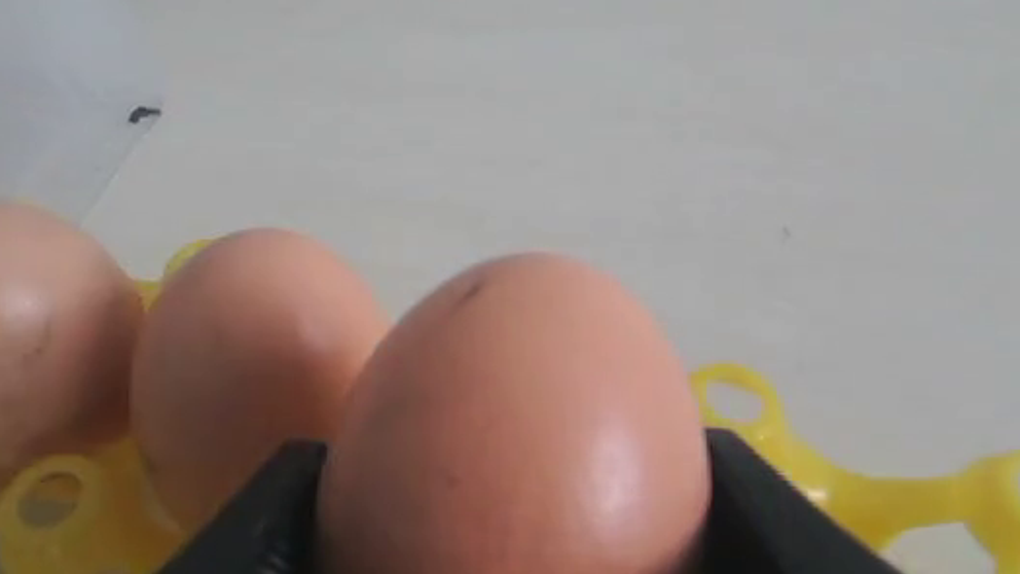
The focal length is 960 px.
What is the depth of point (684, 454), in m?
0.098
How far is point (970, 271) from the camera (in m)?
0.224
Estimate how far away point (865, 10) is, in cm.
27.9
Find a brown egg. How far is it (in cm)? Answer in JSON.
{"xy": [516, 483], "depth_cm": 8.9}
